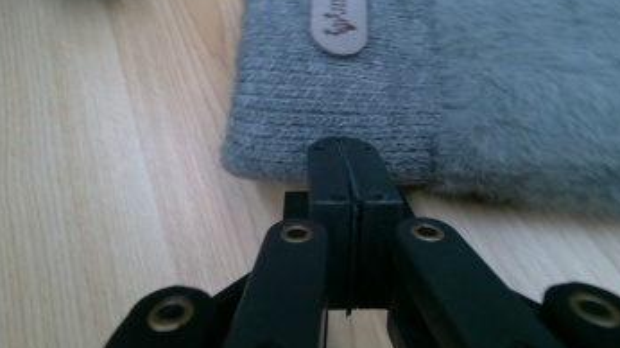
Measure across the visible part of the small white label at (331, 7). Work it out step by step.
Real size: about 1.8 cm
Edge pixels: (312, 7), (366, 7)
Size in pixels = 366 - 312 = 54 px
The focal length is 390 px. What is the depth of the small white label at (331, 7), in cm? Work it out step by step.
Distance from the camera = focal length * real size / size in pixels = 390 * 1.8 / 54 = 13.0 cm
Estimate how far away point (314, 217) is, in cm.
7.6
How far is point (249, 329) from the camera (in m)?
0.05
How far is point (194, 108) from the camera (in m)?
0.14
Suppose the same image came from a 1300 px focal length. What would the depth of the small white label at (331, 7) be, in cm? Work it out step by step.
Distance from the camera = focal length * real size / size in pixels = 1300 * 1.8 / 54 = 43.3 cm
